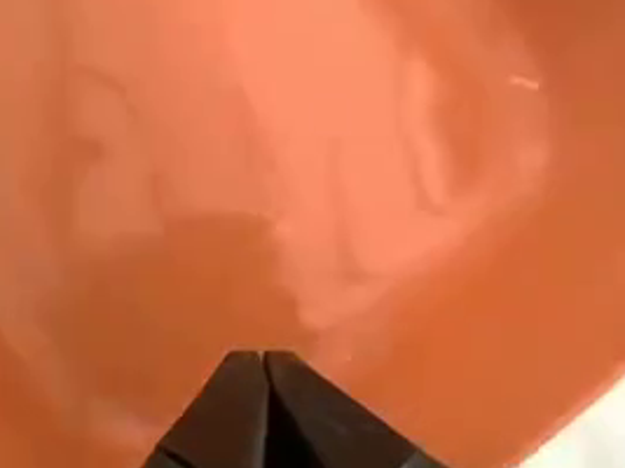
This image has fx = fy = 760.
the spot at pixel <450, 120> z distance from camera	207 mm
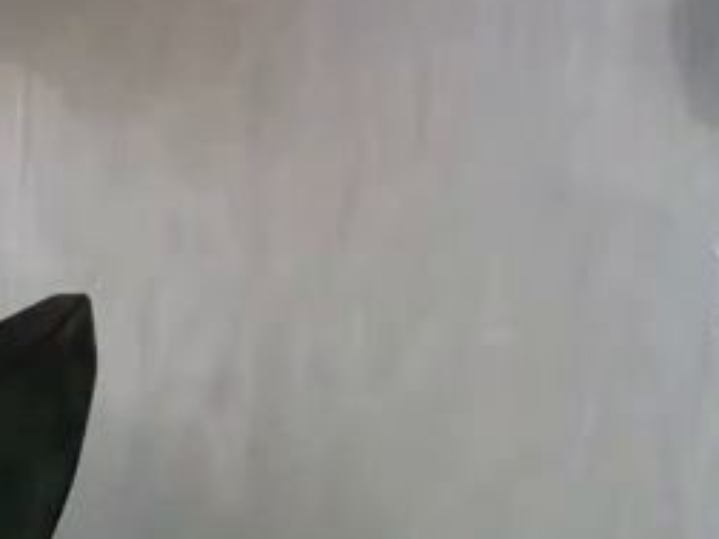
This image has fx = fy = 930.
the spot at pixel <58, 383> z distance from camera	96 mm
